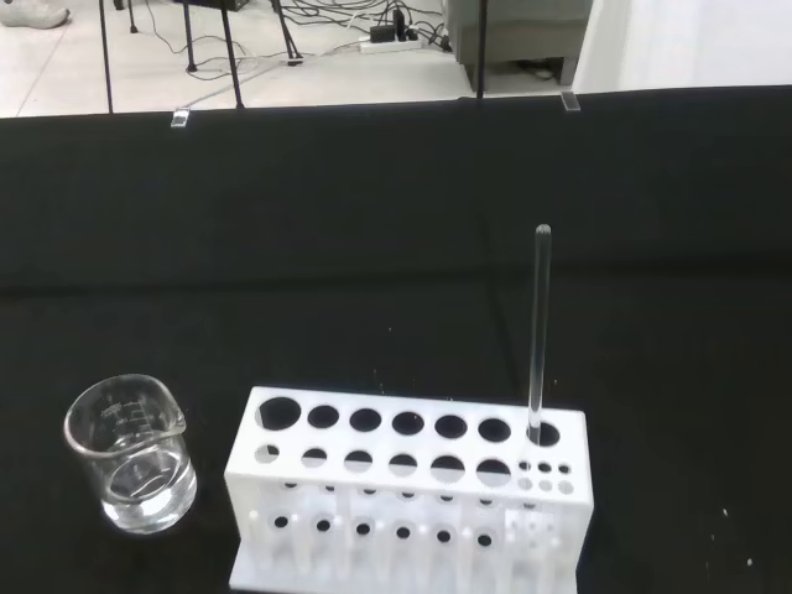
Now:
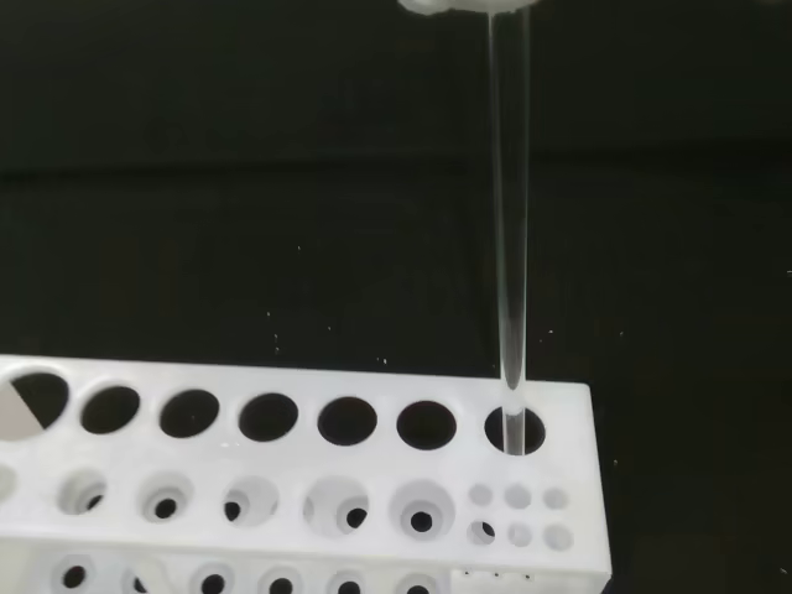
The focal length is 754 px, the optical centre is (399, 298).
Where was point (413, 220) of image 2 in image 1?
[472, 315]
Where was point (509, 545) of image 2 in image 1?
[539, 490]
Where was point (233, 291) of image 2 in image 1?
[357, 358]
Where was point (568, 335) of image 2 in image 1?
[575, 392]
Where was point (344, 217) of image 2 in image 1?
[426, 311]
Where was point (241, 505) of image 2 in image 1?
[396, 468]
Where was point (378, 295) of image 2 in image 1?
[451, 363]
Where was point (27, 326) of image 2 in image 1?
[231, 377]
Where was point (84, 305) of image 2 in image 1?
[264, 364]
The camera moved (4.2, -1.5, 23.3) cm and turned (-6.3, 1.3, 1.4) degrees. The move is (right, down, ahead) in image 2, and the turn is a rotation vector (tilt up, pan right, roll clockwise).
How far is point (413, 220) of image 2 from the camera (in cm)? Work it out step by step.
In image 1: (472, 315)
Lens distortion: small
Corrected for the turn = (472, 315) rotated by (6.3, -1.3, -1.4) degrees = (454, 230)
Shift in x = 454 - 413 = 41 px
Pixels from centre = 454 - 399 = 55 px
Depth = (focal length * move right - pixels from centre * move ahead) / shift = (754 * 4.2 - 55 * 23.3) / 41 = (3166.8 - 1281.5) / 41 = 1885.3 / 41 = 46.0 cm
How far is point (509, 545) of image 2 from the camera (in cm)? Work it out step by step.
In image 1: (539, 490)
Lens distortion: small
Corrected for the turn = (539, 490) rotated by (6.3, -1.3, -1.4) degrees = (522, 400)
Shift in y = 400 - 545 = -145 px
Pixels from centre = 400 - 298 = 102 px
Depth = (focal length * move down - pixels from centre * move ahead) / shift = (754 * (-1.5) - 102 * 23.3) / (-145) = (-1131 - 2376.6) / (-145) = -3507.6 / (-145) = 24.2 cm
